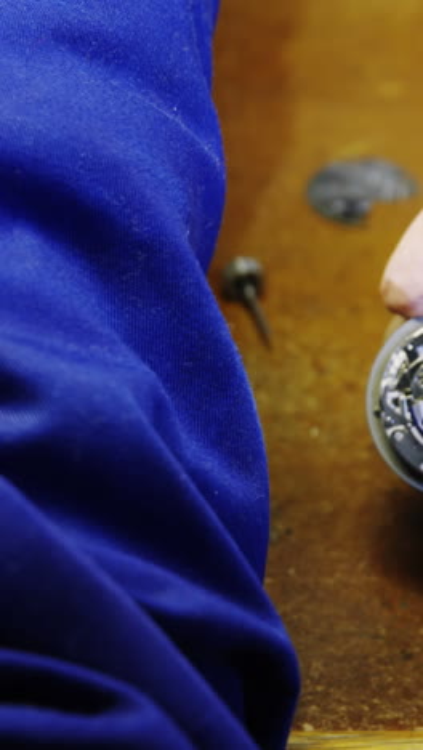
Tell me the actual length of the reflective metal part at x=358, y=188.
0.025 metres
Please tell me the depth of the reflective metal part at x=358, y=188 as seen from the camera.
0.316 metres
